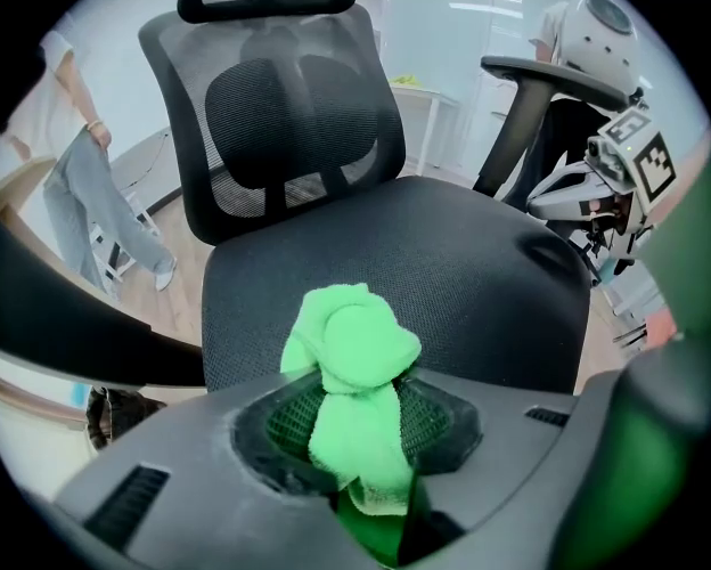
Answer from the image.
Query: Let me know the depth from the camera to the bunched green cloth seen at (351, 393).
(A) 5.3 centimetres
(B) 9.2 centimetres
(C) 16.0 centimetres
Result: (B)
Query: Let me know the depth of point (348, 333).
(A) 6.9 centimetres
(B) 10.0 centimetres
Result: (B)
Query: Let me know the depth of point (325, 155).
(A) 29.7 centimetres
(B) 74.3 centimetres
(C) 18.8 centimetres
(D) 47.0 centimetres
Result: (A)
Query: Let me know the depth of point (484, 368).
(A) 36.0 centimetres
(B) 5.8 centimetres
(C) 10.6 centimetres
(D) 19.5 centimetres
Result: (C)
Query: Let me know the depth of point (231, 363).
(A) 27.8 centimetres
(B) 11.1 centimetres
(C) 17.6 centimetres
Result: (B)
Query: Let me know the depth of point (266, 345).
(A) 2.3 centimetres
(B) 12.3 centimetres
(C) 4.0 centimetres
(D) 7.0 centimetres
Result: (B)
